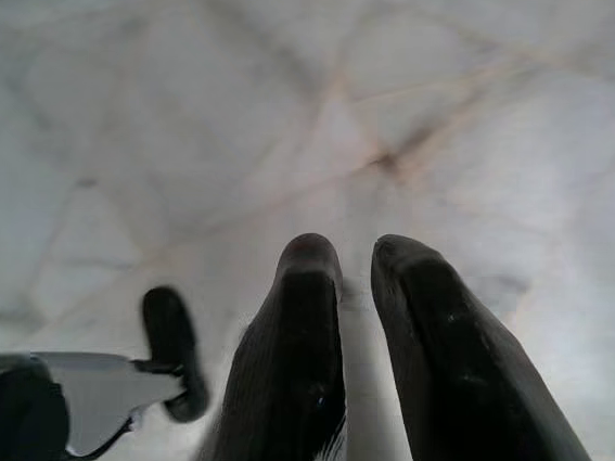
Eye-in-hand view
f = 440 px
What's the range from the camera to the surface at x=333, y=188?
25.4 in
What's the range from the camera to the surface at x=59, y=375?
13.6 in
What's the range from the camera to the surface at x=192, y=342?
23.2 in
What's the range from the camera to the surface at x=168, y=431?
25.7 in
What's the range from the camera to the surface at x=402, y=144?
25.3 in
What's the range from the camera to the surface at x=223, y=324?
25.7 in
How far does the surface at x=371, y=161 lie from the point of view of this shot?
25.3 in
